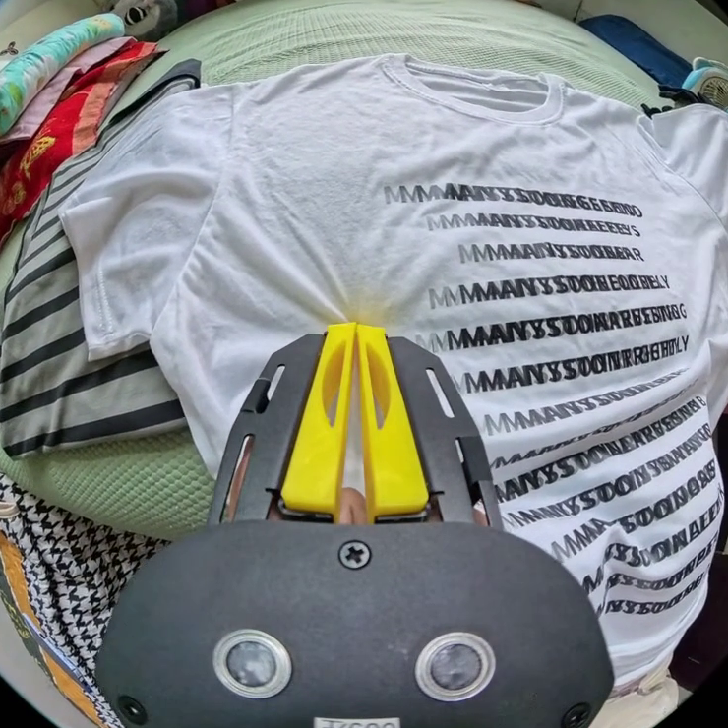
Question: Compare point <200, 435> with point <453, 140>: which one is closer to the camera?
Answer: Point <200, 435>.

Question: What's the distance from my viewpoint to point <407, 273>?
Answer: Around 158 mm.

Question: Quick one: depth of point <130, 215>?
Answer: Around 138 mm.

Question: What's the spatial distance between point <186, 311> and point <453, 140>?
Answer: Around 233 mm.

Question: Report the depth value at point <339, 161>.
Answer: Around 167 mm.

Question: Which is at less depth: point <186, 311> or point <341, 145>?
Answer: Point <186, 311>.

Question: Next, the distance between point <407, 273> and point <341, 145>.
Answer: Around 120 mm.

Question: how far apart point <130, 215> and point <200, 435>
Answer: Around 166 mm.

